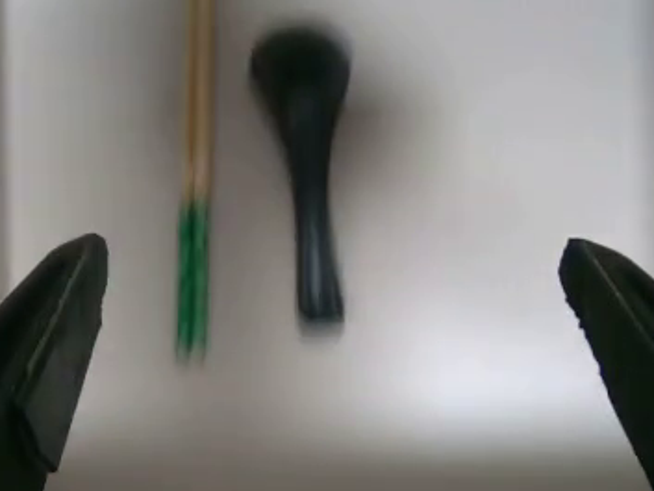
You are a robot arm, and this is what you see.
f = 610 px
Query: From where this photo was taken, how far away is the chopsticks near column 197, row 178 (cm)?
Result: Roughly 29.0 cm.
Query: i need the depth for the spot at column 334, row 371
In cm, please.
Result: Roughly 30.1 cm.
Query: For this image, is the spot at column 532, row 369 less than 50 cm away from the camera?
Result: Yes.
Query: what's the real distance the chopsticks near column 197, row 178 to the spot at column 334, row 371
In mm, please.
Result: Roughly 116 mm.
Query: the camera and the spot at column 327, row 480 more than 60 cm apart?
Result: No.
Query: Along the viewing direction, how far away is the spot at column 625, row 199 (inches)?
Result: Roughly 11.7 in.
